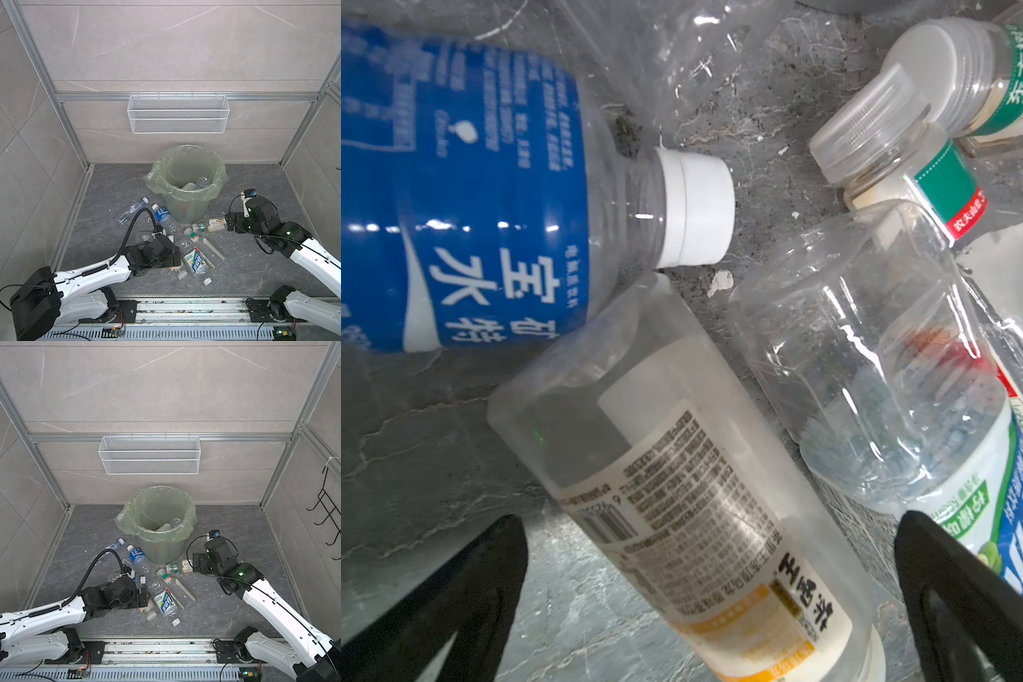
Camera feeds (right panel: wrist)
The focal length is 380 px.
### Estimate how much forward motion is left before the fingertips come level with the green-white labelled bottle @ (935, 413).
About 2.9 cm

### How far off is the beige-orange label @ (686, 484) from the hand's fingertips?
About 1.8 cm

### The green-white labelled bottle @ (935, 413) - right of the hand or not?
Yep

